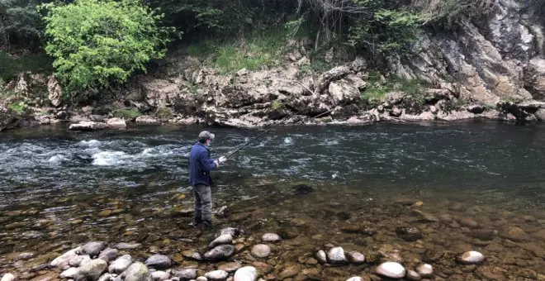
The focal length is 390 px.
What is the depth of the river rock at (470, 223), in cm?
771.9
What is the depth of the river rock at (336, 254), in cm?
620.3
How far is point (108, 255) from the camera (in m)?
6.21
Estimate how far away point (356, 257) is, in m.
6.24
